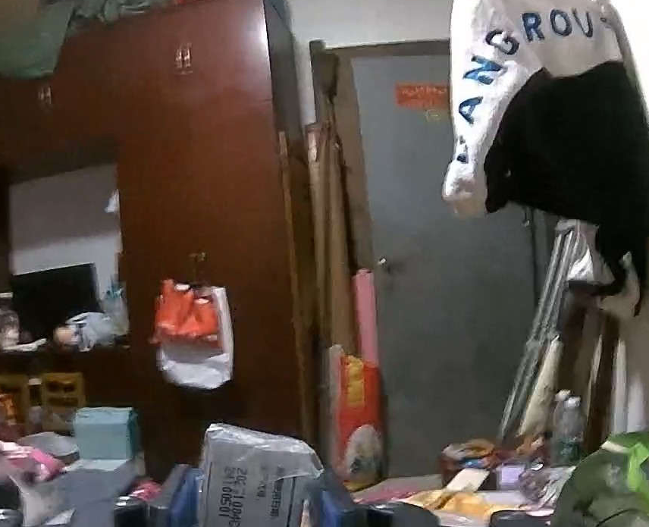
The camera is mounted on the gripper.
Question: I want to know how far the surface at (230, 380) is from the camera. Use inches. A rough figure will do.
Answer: The camera is 92 inches from the surface at (230, 380).

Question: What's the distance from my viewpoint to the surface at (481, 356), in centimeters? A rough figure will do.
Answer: 252 centimeters from the camera.

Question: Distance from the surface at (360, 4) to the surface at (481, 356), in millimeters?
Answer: Around 1907 millimeters.

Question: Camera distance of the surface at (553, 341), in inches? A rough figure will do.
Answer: Close to 65 inches.

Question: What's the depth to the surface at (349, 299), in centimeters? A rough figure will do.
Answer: The camera is 266 centimeters from the surface at (349, 299).

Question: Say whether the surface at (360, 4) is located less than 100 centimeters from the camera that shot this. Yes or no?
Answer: no

